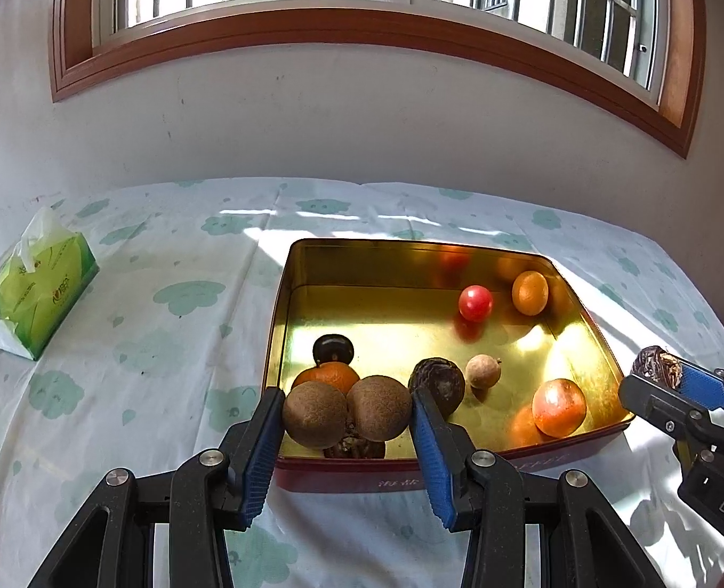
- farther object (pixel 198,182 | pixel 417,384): pixel 198,182
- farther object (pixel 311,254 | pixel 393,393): pixel 311,254
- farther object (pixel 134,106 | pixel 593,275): pixel 134,106
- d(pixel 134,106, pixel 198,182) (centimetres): 28.9
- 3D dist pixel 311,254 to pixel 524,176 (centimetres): 53.2
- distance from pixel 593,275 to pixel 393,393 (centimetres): 39.0
